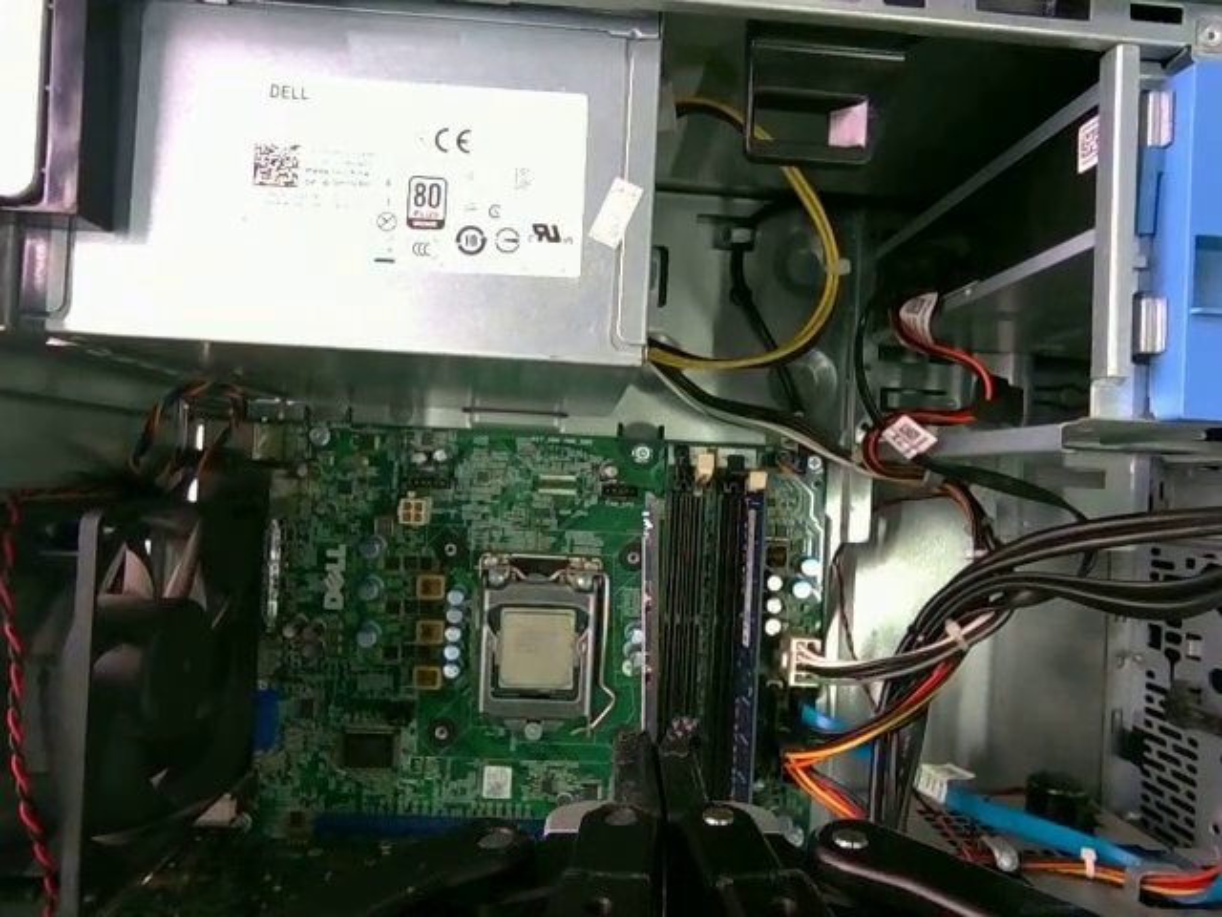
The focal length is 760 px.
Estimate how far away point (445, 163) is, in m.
0.171
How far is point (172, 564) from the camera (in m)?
0.212
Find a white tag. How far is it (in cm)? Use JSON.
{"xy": [905, 434], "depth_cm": 24.7}
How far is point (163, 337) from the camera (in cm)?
16.8
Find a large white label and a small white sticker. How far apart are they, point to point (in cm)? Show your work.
Large white label: pixel (388, 176), depth ≈ 17.1 cm
Small white sticker: pixel (608, 228), depth ≈ 17.3 cm
Difference in the image plane ≈ 5.1 cm
Depth difference = 17.3 - 17.1 = 0.2 cm
Straight-line distance = √(difference in the image plane² + depth difference²) = √(5.1² + 0.2²) = 5.1 cm
